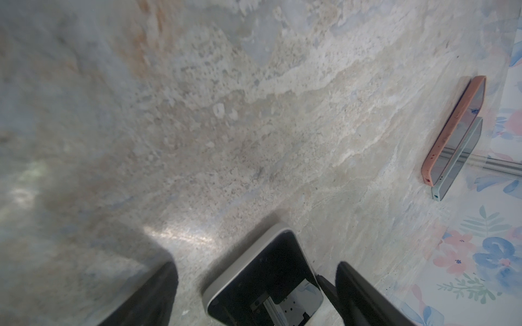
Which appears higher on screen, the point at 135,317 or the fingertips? The fingertips are higher in the frame.
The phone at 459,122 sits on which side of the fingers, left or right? Right, that's it.
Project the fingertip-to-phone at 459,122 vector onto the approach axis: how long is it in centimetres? Around 20.3 centimeters forward.
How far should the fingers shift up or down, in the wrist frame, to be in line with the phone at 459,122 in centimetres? 2.2 centimeters up in the tool frame.
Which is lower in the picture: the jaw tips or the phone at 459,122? In the picture, the jaw tips appear lower than the phone at 459,122.
